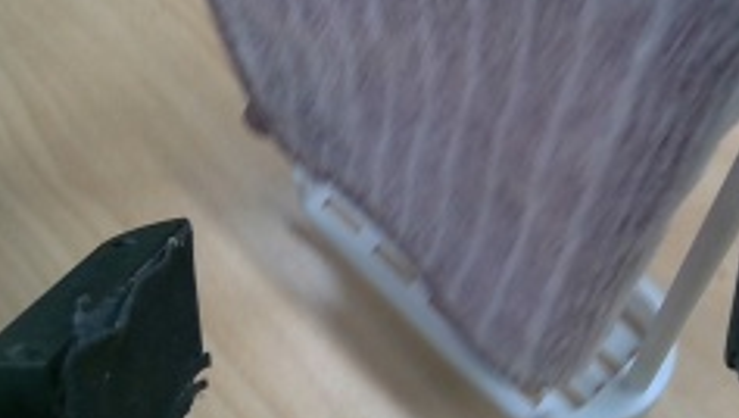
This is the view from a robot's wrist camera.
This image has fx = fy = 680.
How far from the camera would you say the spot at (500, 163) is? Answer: 14.6 centimetres
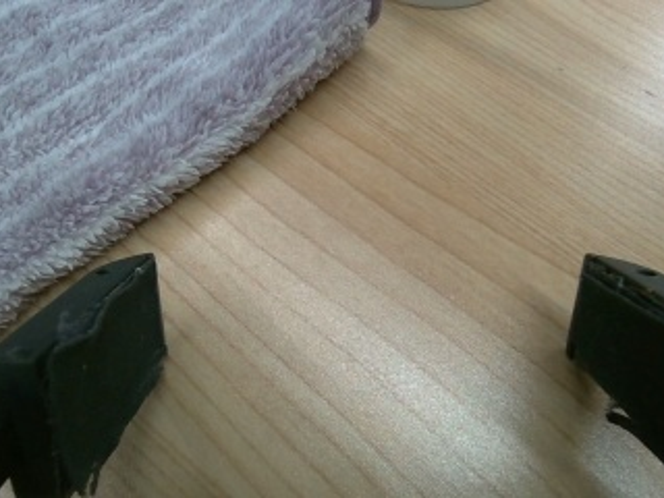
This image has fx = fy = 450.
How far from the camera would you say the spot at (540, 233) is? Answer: 11.4 centimetres
